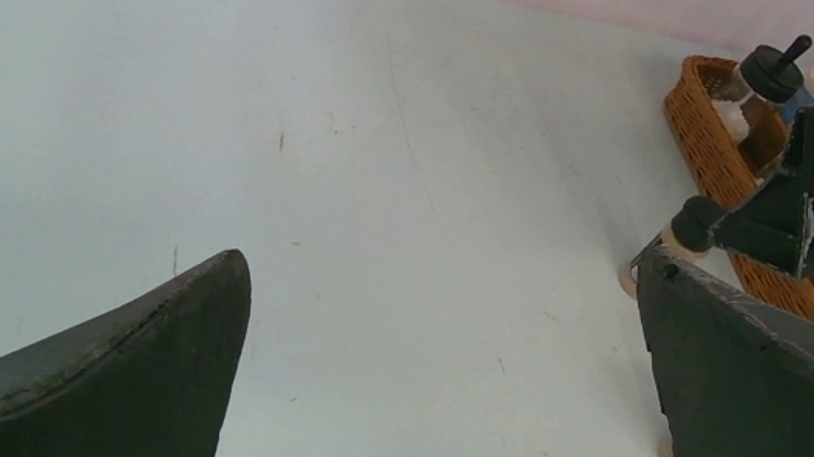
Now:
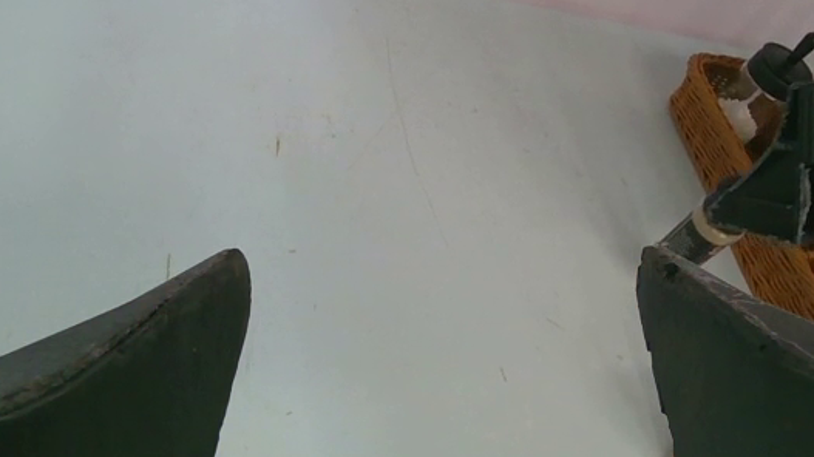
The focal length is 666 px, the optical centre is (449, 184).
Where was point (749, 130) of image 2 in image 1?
[742, 130]
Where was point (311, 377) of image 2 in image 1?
[314, 366]
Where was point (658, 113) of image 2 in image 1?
[653, 113]
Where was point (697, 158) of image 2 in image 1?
[690, 157]
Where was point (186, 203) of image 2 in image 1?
[191, 196]
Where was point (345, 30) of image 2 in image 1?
[346, 29]
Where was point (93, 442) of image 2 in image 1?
on the gripper
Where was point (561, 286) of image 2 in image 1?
[557, 280]
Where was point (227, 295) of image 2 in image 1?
on the gripper
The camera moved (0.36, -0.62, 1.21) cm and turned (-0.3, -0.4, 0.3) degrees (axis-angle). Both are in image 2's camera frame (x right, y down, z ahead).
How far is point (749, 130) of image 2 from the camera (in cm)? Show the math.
In image 1: (742, 130)
Lens distortion: small
Without the rotation = (742, 130) rotated by (0.3, 0.4, -0.3) degrees = (747, 125)
Shift in y = 125 - 130 = -5 px, too small to triangulate
Estimated depth ≈ 70.4 cm
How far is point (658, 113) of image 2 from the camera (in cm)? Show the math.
In image 1: (653, 113)
Lens distortion: small
Without the rotation = (653, 113) rotated by (0.3, 0.4, -0.3) degrees = (658, 108)
Shift in y = 108 - 113 = -5 px, too small to triangulate
Estimated depth ≈ 75.0 cm
